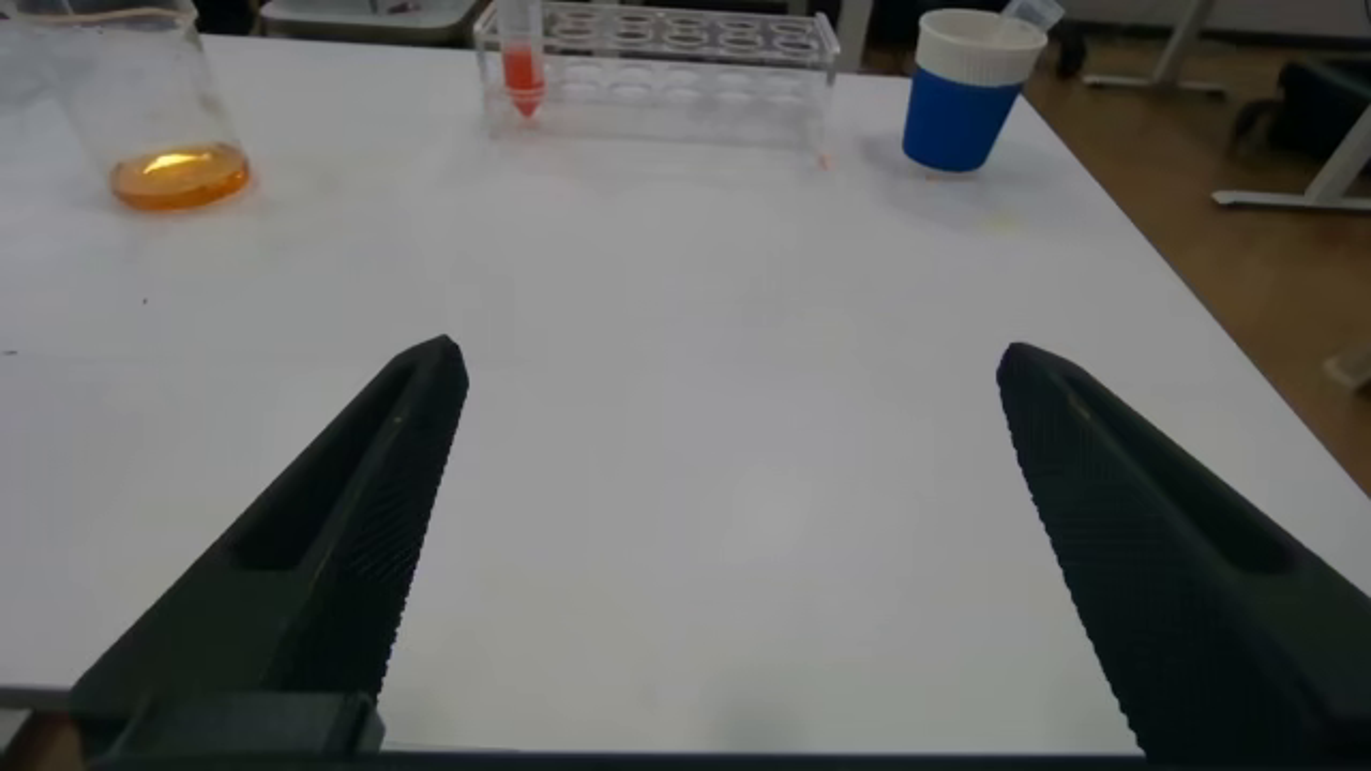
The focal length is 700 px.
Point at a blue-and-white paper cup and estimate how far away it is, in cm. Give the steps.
Location: (977, 52)
Edges: (911, 84), (1015, 98)
Span in pixels = sqrt((1015 - 911)**2 + (98 - 84)**2) = 105 px
Physical span ~ 6.5 cm
Distance = focal length * physical span / span in pixels = 700 * 6.5 / 105 = 43.3 cm
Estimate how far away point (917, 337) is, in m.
0.360
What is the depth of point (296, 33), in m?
1.975
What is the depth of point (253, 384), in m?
0.313
